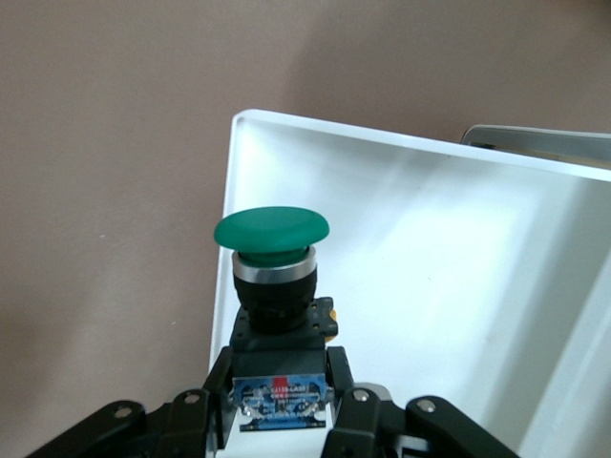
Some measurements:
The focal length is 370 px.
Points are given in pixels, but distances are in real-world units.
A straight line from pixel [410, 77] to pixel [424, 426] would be 24.8 cm long.
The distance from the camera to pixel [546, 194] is 22.3 cm.
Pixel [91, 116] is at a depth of 26.2 cm.
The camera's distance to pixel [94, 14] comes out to 24.1 cm.
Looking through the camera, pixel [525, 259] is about 23.7 cm away.
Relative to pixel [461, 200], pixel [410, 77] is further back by 4.9 cm.
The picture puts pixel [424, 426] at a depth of 10.0 cm.
